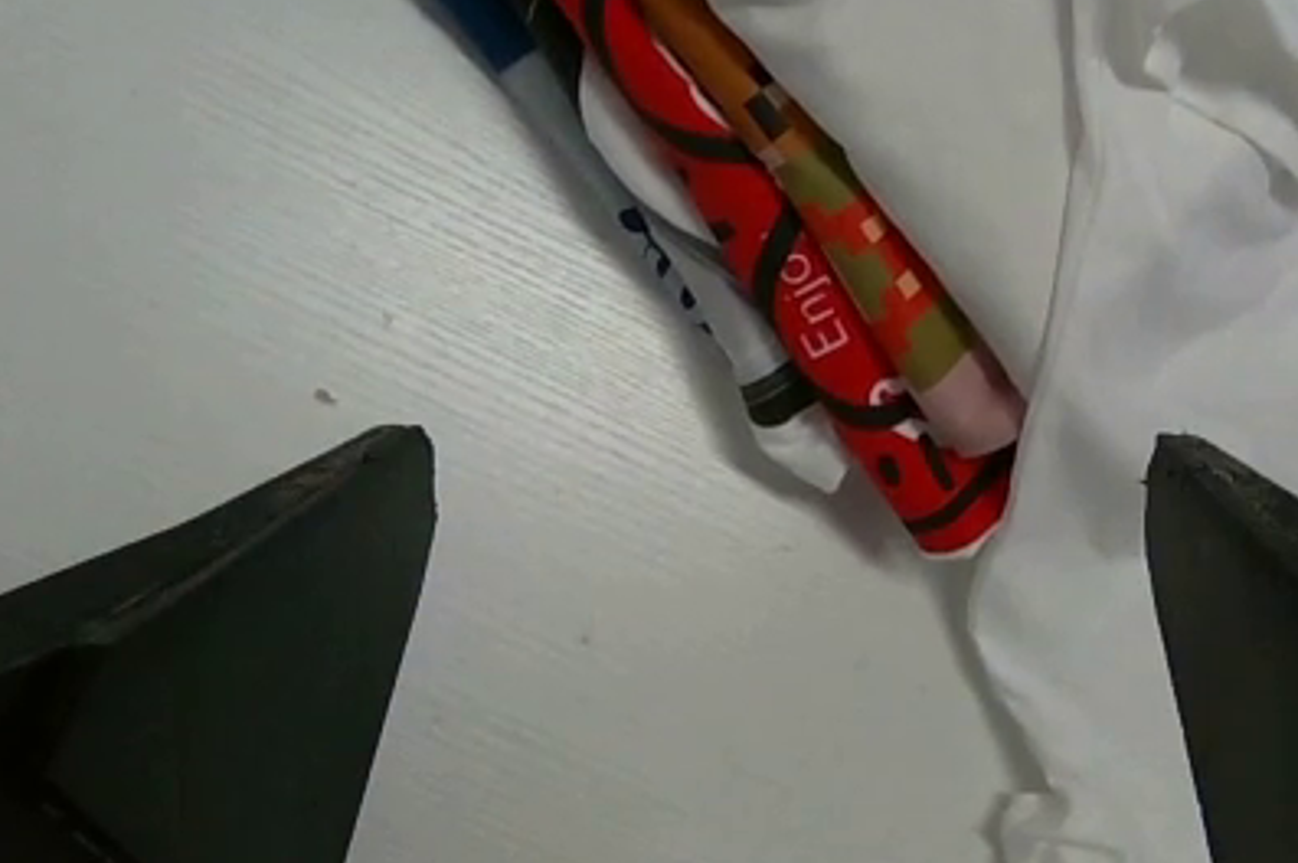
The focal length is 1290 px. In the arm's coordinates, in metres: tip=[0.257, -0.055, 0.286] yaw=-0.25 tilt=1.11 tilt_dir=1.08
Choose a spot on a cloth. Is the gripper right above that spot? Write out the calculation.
Cloth: pixel (930, 341)
Going straight down, the gripper lands at: (429, 508)
Offset right in the image ≈ 0.132 m
Offset up in the image ≈ 0.049 m
Image right, in the arm's axes = (cos(yaw), sin(yaw)) = (cos(-0.25), sin(-0.25)) = (0.969, -0.247)
Image up, in the arm's axes = (-sin(yaw), cos(yaw)) = (0.247, 0.969)
Move = offset right × image right + offset up × image up = 0.132 × (0.969, -0.247) + 0.049 × (0.247, 0.969) = (0.140, 0.015) m
Goal = tip + move = (0.257, -0.055) + (0.140, 0.015) = (0.397, -0.040) m
Length of the move = √(0.140² + 0.015²) = 0.141 m
Lined up (within 0.02 m)? 0.141 ≥ 0.02, so no
